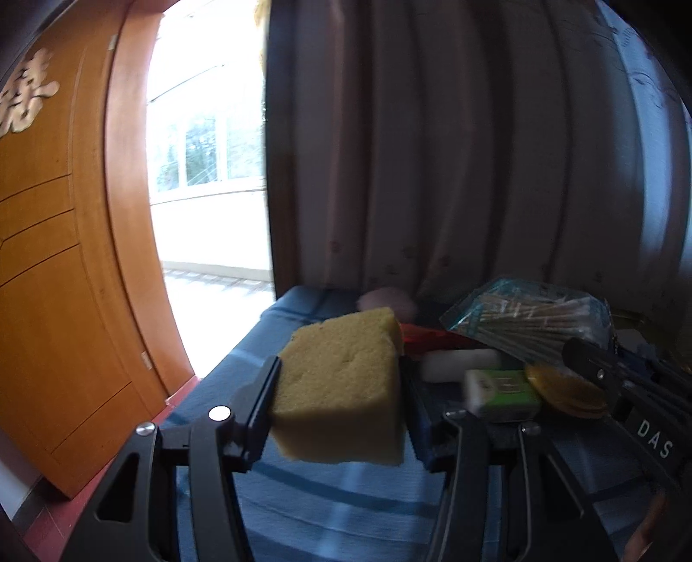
Prompt: Give a pixel on the green tissue pack, and its distance along the optical axis in inches. Return JSON.
Response: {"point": [502, 389], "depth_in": 7.4}

Prompt: Report the depth value at the white roll. Measure in inches. Return JSON.
Response: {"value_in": 8.9}

Prompt: which of the surface at column 379, row 395 and the surface at column 214, row 198 does the camera see from farther away
Return JSON.
Response: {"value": "surface at column 214, row 198"}

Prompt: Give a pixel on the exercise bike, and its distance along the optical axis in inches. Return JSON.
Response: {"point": null, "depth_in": null}

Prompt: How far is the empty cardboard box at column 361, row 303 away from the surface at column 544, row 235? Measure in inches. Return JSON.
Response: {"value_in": null}

Prompt: Locate a red pouch with one point. Return JSON.
Response: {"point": [428, 335]}

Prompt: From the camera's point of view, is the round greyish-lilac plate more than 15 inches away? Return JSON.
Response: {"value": null}

Prompt: Check whether the camera can see a blue checked cloth. Return JSON.
Response: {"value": true}

